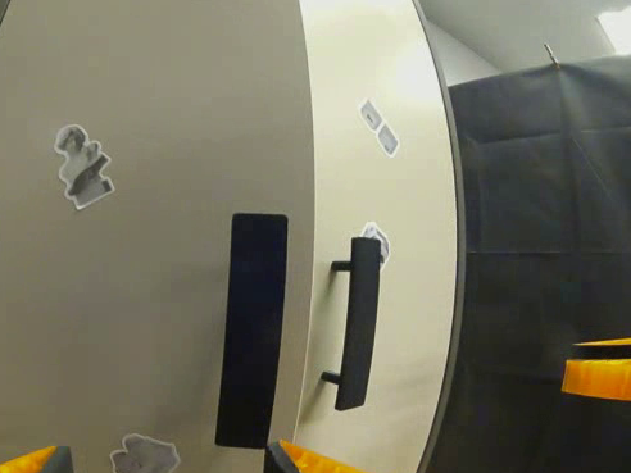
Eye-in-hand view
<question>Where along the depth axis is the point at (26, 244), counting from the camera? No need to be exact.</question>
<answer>Depth: 21 cm.</answer>
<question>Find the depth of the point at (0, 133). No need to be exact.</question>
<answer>About 21 cm.</answer>
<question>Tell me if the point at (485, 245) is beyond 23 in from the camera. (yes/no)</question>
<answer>Yes.</answer>
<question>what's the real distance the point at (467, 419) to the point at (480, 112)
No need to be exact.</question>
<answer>Looks like 113 cm.</answer>
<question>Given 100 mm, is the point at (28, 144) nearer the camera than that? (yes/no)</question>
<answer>No.</answer>
